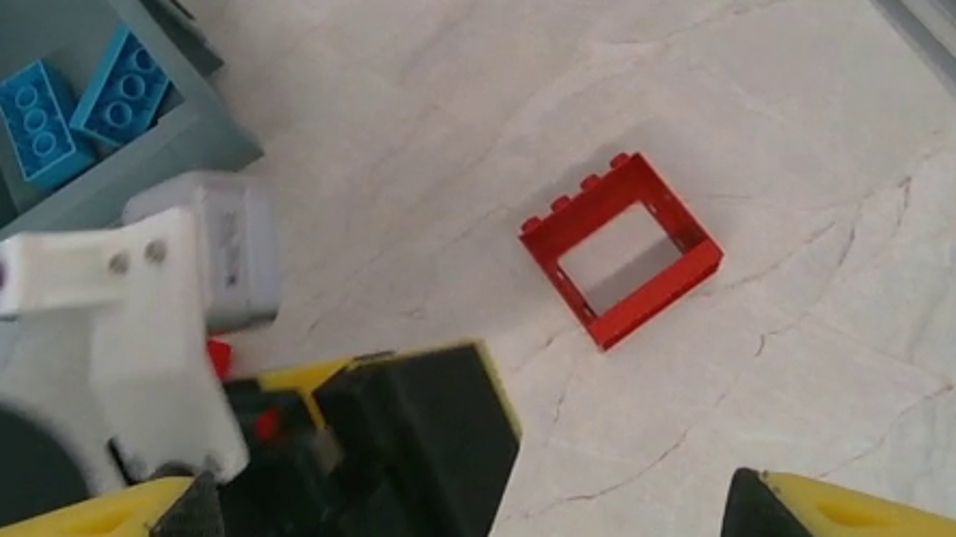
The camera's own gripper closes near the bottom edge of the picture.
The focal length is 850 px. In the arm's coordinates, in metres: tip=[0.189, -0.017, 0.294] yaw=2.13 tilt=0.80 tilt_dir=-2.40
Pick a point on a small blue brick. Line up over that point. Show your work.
Small blue brick: at (31, 98)
Where the gripper would land: (594, 489)
Offset right in the picture ~ -0.288 m
Offset up in the picture ~ 0.203 m
Picture right, in the arm's axes = (cos(yaw), sin(yaw)) = (cos(2.13), sin(2.13)) = (-0.531, 0.848)
Picture up, in the arm's axes = (-sin(yaw), cos(yaw)) = (-0.848, -0.531)
Move = offset right * picture right + offset up * picture up = -0.288 * (-0.531, 0.848) + 0.203 * (-0.848, -0.531) = (-0.019, -0.352) m
New position = tip + move = (0.189, -0.017) + (-0.019, -0.352) = (0.170, -0.369) m
Length of the move = sqrt((-0.019)**2 + (-0.352)**2) = 0.353 m
Lined up already (within 0.02 m)? 0.353 >= 0.02, so no
